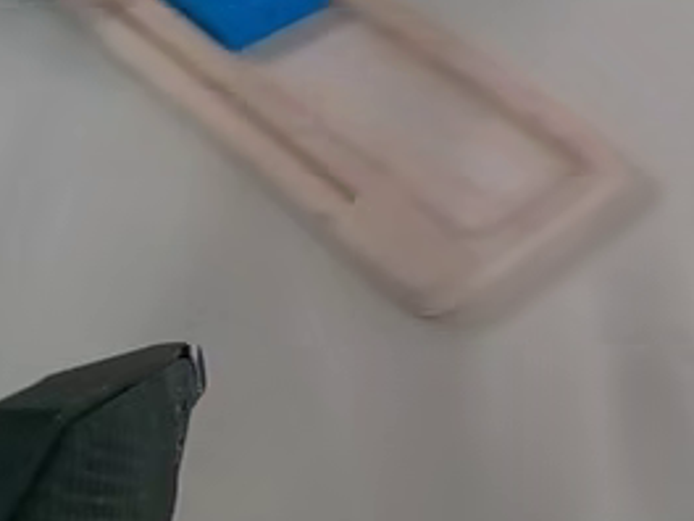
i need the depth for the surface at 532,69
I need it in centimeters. That's 26.4 cm.
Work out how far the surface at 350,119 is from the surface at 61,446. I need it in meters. About 0.190 m, straight-line.
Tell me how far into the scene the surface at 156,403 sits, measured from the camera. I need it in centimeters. It's roughly 9.5 cm from the lens.
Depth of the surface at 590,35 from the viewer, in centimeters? Looks like 27.0 cm.
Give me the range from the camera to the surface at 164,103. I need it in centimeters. Maybe 27.3 cm.
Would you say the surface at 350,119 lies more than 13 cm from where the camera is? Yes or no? yes
